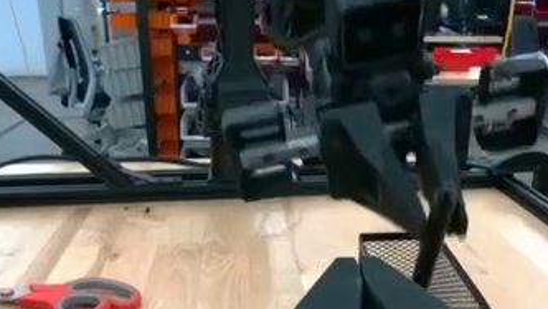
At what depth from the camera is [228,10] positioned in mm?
614

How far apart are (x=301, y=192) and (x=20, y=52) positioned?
15.223 feet

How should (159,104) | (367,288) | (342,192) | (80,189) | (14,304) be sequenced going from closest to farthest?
(367,288) → (342,192) → (14,304) → (80,189) → (159,104)

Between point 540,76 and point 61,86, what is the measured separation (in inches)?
145.94

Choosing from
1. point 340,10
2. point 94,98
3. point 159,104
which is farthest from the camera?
point 94,98

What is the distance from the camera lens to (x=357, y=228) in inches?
23.55

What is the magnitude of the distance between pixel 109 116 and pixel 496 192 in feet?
8.00

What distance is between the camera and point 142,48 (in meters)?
2.51

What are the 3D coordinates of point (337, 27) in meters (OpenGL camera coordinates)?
(0.033, 0.065, -0.280)

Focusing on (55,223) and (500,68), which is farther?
(55,223)

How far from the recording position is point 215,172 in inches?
27.90

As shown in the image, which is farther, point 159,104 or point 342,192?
point 159,104

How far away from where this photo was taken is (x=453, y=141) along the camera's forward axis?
10.58 inches

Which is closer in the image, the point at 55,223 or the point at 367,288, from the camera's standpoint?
the point at 367,288

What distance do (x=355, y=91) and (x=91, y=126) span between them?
3262 millimetres

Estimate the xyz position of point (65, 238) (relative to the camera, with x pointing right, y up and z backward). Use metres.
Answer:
(-0.225, -0.092, -0.585)

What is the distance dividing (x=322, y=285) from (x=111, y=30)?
2.76 meters

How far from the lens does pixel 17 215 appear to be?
64.8 cm

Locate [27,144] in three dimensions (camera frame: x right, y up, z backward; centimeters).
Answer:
(-154.8, 5.7, -344.3)

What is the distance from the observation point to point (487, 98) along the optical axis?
295mm

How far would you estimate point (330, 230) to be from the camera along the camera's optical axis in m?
0.59

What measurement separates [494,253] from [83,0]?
4495 mm

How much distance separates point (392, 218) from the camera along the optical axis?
25.7 centimetres
